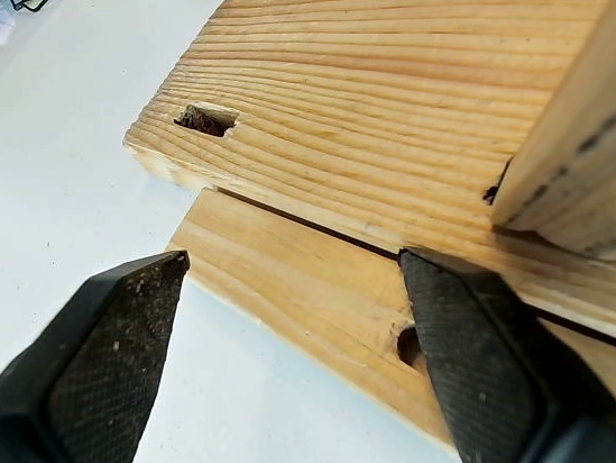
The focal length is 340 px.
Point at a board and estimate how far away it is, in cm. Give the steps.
Location: (327, 293)
Opposite edges: (303, 351), (368, 251)
Size in the image = sqrt((368 - 303)^2 + (351 - 251)^2) = 119 px
True size ≈ 3.6 cm
Distance = focal length * true size / size in the image = 340 * 3.6 / 119 = 10.3 cm
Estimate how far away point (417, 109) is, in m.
0.112
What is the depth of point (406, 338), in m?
0.095
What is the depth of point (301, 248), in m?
0.117
